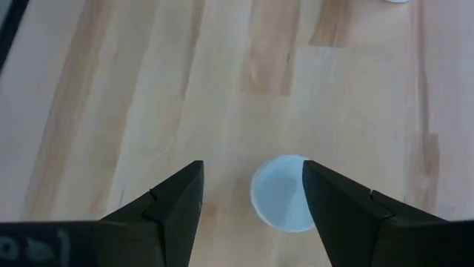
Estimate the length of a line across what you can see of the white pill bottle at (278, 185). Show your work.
Physical span ≈ 3.3 cm
Edge pixels: (275, 157), (284, 230)
Span in the image = √((284 - 275)² + (230 - 157)²) = 74 px
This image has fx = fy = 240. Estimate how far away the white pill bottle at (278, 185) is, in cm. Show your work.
Distance = focal length · physical span / span in the image = 240 · 3.3 / 74 = 10.7 cm
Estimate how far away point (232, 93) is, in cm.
20.3
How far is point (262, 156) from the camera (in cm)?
18.9
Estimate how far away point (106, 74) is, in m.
0.221
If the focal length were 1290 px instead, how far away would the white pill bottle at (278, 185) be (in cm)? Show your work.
Distance = focal length · physical span / span in the image = 1290 · 3.3 / 74 = 57.5 cm
